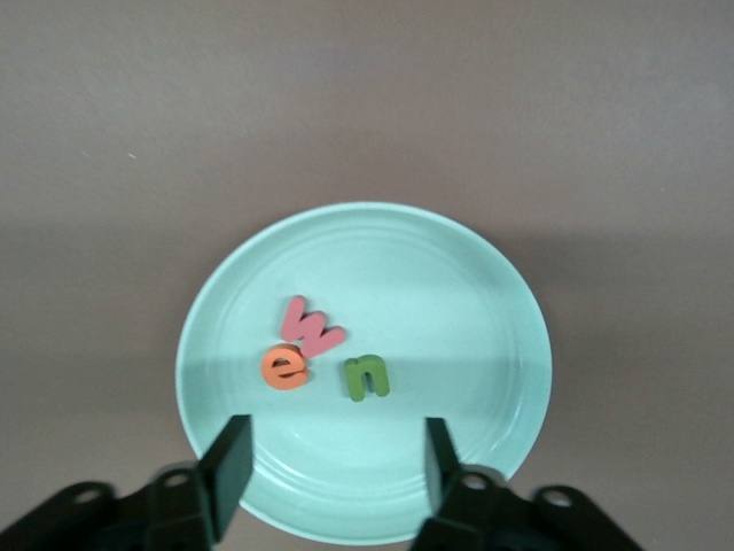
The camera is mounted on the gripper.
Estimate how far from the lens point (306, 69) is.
8.8 inches
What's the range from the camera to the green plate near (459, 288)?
9.5 inches
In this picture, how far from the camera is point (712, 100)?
9.2 inches
